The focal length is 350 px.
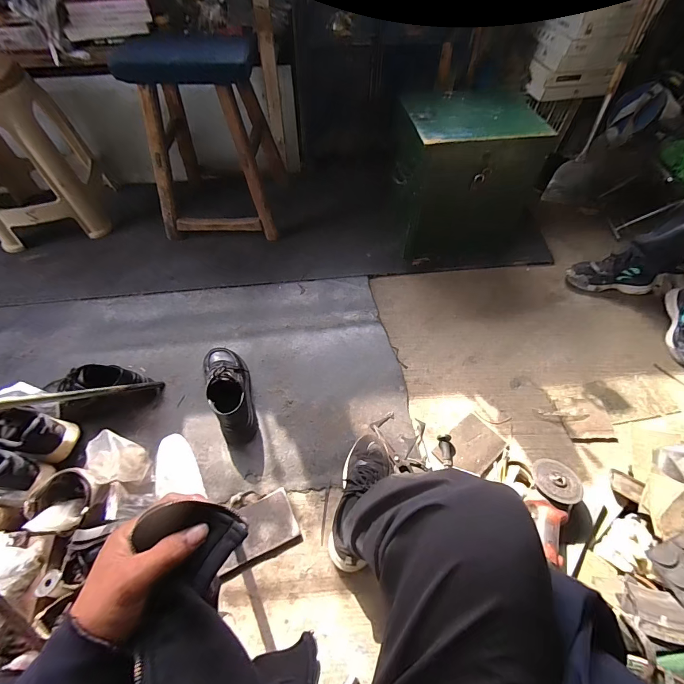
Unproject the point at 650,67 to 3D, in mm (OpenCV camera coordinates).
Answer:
(952, -848, 1082)

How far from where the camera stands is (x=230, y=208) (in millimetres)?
1285

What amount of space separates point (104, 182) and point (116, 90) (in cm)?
28.5

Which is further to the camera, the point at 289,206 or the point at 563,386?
the point at 289,206

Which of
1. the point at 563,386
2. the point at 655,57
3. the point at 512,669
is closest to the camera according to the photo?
the point at 512,669

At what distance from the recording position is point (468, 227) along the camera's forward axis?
1022 mm

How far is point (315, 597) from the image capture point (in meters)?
0.629

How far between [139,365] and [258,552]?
20.10 inches

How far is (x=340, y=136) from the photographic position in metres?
1.158

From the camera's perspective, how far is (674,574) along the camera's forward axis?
0.598 meters

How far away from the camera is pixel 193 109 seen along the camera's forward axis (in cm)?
103.3

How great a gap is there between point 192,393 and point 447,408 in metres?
0.606

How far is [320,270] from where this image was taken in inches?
42.23

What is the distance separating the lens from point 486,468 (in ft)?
2.509

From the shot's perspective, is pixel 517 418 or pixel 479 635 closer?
pixel 479 635

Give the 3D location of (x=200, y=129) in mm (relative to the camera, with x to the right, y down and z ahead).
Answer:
(-434, -653, 1077)

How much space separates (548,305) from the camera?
1.003 metres

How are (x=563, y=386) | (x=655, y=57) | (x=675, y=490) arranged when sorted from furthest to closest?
(x=655, y=57)
(x=563, y=386)
(x=675, y=490)

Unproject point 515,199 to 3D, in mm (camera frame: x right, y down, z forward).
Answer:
(481, -394, 969)

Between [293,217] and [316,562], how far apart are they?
3.225ft

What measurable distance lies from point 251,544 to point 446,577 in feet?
1.571

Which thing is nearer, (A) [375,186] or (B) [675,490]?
(B) [675,490]

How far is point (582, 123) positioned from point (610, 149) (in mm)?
129
